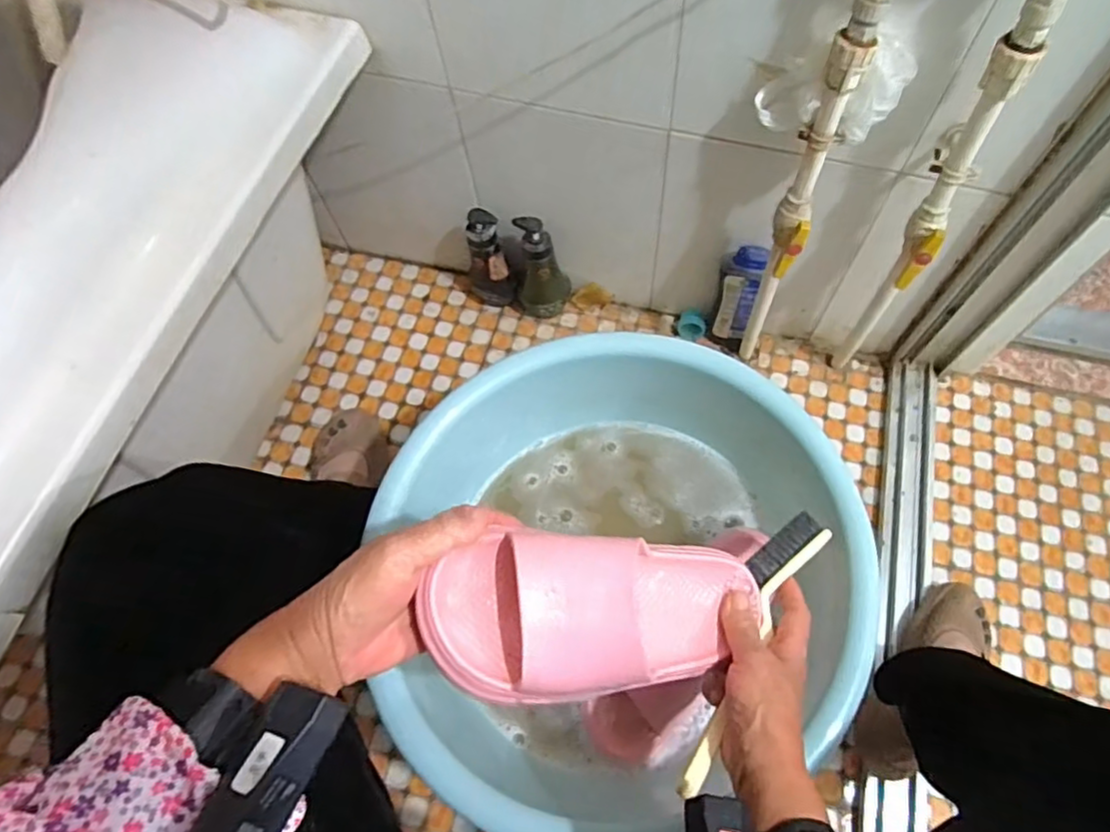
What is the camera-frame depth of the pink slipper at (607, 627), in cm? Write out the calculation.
Edge pixels: (414, 599), (757, 599)
Real span across the view ≈ 22.4 cm
Span in pixels = 757 - 414 = 343 px
Focal length ≈ 640 px
Depth = focal length * real span / span in pixels = 640 * 22.4 / 343 = 41.8 cm
